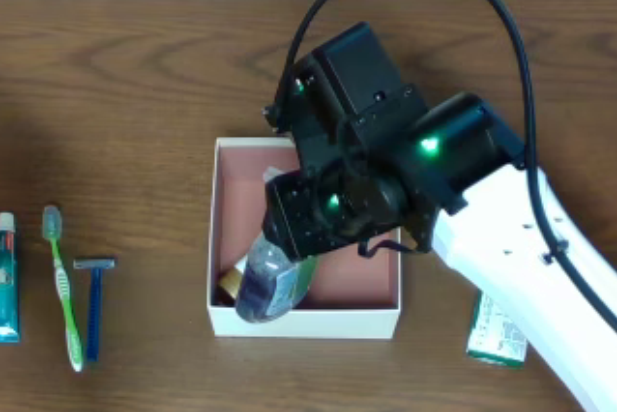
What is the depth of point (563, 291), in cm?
46.7
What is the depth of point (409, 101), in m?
0.56
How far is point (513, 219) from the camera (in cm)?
48.5
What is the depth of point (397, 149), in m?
0.51
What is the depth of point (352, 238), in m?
0.68
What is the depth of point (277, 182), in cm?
65.9
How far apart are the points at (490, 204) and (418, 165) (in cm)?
4.6
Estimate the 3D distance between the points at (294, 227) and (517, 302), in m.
0.22
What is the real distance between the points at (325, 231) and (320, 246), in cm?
1.3
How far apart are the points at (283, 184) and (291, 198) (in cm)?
1.2
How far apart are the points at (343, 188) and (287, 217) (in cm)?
5.8
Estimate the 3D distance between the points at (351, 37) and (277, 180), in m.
0.14
